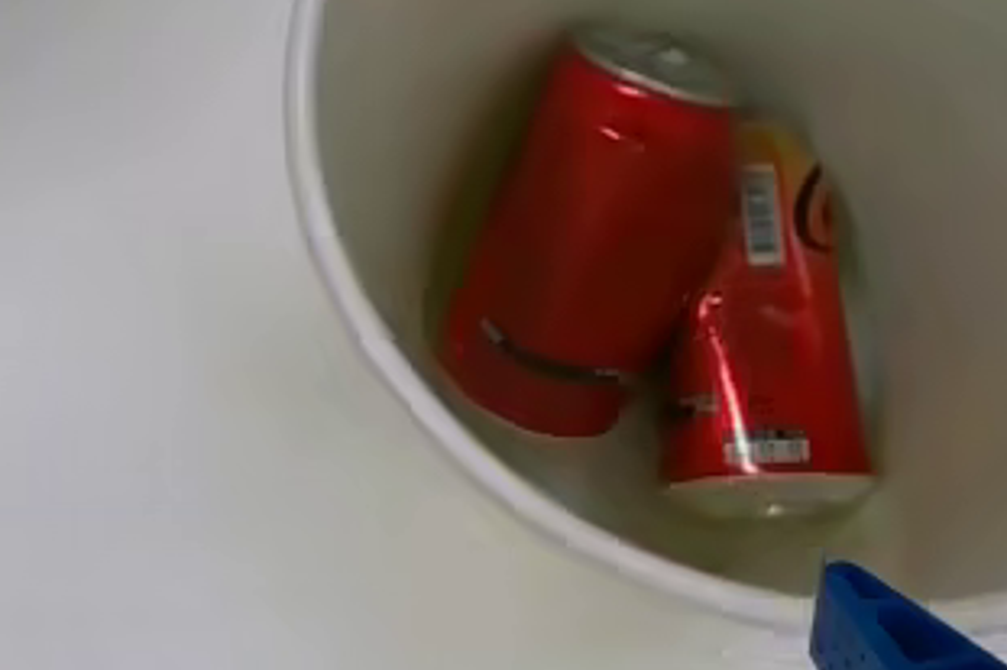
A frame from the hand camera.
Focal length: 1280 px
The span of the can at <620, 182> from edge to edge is 6.7 centimetres.
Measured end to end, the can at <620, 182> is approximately 12.4 centimetres.
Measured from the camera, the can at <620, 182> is 35.5 centimetres away.
